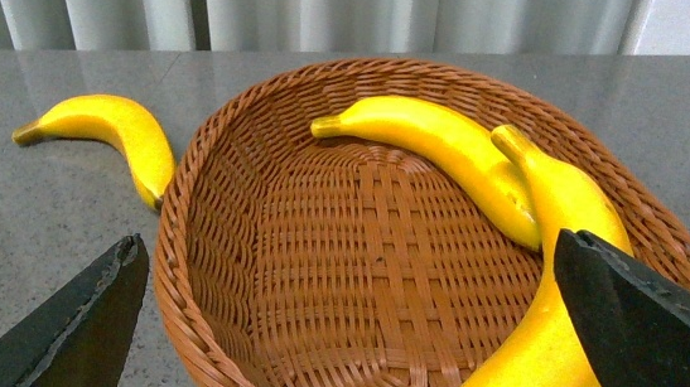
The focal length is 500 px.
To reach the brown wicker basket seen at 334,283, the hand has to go right.
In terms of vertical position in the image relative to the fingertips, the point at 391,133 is further up.
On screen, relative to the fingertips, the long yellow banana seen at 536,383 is lower.
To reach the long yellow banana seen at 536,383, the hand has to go right.
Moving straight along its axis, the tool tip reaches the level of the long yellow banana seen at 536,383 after 36 mm.
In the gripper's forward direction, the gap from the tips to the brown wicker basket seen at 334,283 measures 126 mm.
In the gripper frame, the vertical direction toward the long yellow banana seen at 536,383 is down.
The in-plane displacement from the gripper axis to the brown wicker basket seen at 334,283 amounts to 14 mm right and 145 mm down.
